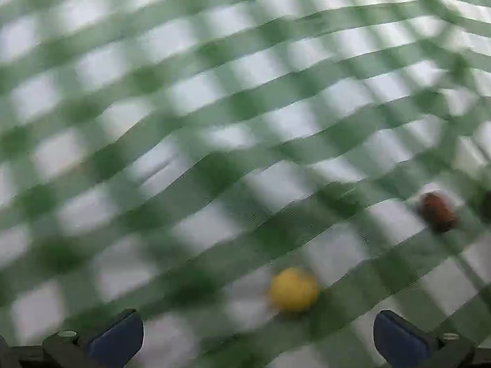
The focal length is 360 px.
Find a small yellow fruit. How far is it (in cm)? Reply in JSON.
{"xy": [293, 289], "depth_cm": 20.1}
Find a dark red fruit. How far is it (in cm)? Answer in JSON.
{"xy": [437, 210], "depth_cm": 24.3}
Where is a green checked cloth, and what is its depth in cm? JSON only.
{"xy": [127, 99], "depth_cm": 27.1}
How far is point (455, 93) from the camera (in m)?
0.312
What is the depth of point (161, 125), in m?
0.272
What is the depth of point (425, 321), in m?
0.195
